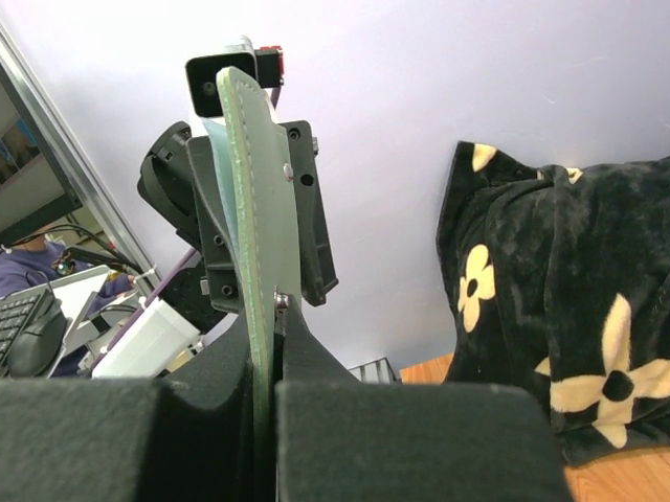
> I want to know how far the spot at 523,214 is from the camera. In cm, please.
about 59.9 cm
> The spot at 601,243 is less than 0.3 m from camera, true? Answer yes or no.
no
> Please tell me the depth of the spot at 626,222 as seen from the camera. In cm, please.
about 50.9 cm
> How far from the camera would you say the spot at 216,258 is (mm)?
about 259 mm
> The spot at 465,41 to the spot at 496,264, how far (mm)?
about 301 mm
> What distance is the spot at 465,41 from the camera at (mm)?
about 616 mm
